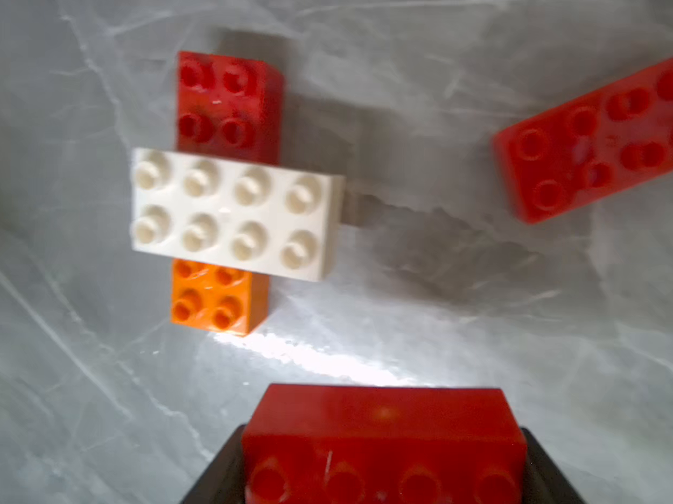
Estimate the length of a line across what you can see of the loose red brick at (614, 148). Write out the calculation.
True span ≈ 3.1 cm
Endpoints: (592, 91), (630, 187)
Span in pixels = √((630 - 592)² + (187 - 91)²) = 103 px
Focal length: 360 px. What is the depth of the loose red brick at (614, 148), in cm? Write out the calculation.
Depth = focal length · true span / span in pixels = 360 · 3.1 / 103 = 10.8 cm
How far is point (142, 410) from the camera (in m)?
0.18
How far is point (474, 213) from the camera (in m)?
0.14
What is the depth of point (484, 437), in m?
0.08
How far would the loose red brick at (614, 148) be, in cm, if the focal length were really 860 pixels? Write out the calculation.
Depth = focal length · true span / span in pixels = 860 · 3.1 / 103 = 25.9 cm
